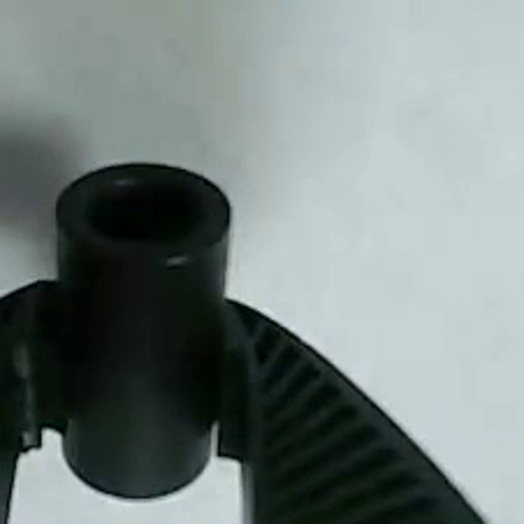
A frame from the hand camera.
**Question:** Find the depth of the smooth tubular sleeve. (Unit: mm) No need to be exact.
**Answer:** 115

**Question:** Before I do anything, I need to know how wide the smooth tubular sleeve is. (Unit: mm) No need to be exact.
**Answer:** 19

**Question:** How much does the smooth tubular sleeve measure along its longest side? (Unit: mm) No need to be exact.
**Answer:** 42

